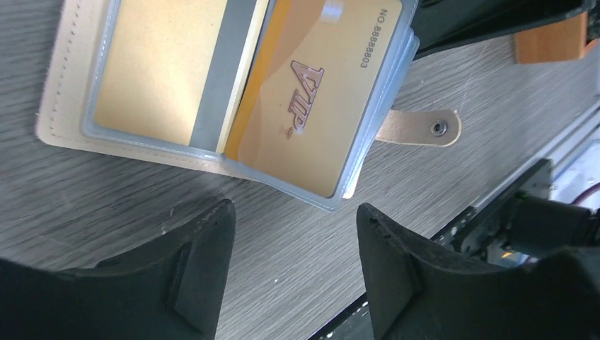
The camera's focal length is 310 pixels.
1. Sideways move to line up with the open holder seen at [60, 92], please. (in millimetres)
From here, 80 mm to the left.
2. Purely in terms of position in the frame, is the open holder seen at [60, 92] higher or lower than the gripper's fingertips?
The open holder seen at [60, 92] is higher in the frame.
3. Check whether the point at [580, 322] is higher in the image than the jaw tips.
No.
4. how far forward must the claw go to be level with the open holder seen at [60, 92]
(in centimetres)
About 0.5 cm along the axis.
